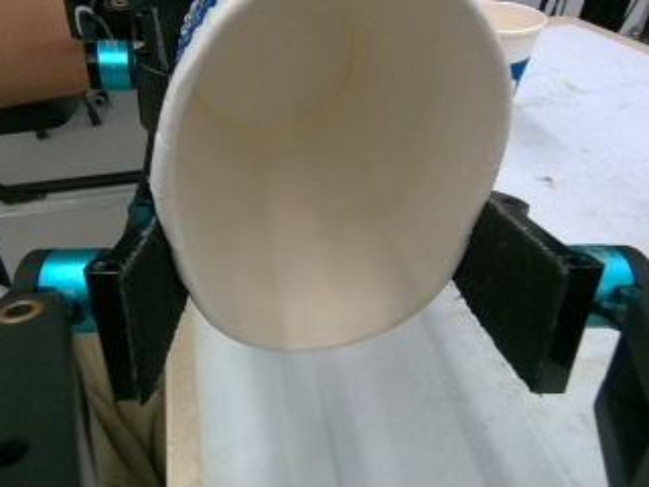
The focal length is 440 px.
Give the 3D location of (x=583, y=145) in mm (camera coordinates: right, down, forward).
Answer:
(206, -79, 369)

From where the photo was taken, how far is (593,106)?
1.377 feet

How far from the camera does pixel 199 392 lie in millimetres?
204

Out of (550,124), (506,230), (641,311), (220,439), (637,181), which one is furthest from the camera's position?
(550,124)

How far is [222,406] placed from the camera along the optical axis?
19.9 centimetres

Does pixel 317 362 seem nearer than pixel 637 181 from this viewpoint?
Yes

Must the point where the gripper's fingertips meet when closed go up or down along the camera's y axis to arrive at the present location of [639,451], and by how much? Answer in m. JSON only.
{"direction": "down", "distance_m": 0.024}

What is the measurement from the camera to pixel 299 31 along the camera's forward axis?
12.1cm

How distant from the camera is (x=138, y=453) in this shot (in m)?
0.280

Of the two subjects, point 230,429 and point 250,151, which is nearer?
point 250,151

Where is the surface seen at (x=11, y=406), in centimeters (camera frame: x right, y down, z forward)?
(-3.8, 2.0, 5.0)

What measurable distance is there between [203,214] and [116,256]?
30 mm

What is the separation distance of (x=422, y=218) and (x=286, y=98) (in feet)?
0.202

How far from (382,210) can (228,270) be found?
0.160 feet

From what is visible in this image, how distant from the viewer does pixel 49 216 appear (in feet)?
4.426

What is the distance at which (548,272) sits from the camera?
0.269ft

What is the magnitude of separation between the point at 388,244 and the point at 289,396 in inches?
4.42

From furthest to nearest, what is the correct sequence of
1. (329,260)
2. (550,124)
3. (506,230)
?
(550,124)
(329,260)
(506,230)

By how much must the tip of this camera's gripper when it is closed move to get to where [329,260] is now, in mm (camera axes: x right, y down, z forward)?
(2, -1, 14)

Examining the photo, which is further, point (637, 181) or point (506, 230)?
point (637, 181)

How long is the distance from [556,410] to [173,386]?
0.174 m

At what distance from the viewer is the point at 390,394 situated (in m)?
0.205

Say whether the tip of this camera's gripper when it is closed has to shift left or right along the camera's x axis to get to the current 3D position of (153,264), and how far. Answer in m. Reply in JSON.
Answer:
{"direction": "left", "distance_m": 0.032}

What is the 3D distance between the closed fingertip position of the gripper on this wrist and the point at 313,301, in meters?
0.010

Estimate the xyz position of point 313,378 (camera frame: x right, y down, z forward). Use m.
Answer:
(-0.006, 0.065, 0.211)

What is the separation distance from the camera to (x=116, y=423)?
0.932ft

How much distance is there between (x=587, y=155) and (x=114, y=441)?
401 mm
